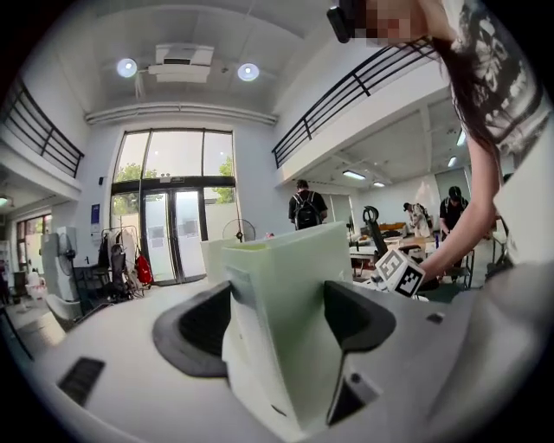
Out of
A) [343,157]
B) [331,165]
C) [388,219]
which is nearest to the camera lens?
[343,157]

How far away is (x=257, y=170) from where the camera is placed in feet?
12.218

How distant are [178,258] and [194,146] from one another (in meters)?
3.116

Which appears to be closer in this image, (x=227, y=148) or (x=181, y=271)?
(x=181, y=271)

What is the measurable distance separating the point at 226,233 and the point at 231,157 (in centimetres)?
228.9

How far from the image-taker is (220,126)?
3.428m

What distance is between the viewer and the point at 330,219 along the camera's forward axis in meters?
5.012

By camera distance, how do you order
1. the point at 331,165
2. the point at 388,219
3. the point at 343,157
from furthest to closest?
the point at 388,219 > the point at 331,165 > the point at 343,157

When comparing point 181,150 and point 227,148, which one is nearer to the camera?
point 181,150

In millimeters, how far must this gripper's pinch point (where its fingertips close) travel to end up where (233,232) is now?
3398

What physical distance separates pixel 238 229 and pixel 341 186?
16.161 feet

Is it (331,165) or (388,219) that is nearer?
(331,165)

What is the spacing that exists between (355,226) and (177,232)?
22.941 ft

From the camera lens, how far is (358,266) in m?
2.091

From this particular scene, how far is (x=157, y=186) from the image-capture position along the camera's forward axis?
8.257 ft

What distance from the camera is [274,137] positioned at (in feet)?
13.433

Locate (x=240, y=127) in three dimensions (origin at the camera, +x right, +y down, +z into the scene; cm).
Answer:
(-119.3, -298.0, 363.6)

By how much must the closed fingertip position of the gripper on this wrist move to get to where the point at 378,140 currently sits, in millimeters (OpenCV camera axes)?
(2182, -1747, 2008)

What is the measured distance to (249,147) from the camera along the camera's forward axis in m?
3.704

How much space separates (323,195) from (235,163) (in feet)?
11.446

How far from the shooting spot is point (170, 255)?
2.549 meters

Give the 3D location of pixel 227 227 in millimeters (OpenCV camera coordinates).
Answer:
(-1289, 234, 3243)

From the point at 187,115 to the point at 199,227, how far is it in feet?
11.132

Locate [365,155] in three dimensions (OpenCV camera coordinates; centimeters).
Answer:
(229.1, -164.9, 277.6)

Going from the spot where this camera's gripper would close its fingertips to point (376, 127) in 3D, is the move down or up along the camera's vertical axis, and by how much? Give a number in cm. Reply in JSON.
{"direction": "up", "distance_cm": 150.2}

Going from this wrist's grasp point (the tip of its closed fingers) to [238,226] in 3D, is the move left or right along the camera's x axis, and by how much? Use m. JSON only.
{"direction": "left", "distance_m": 1.036}

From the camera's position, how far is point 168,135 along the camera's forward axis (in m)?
2.759
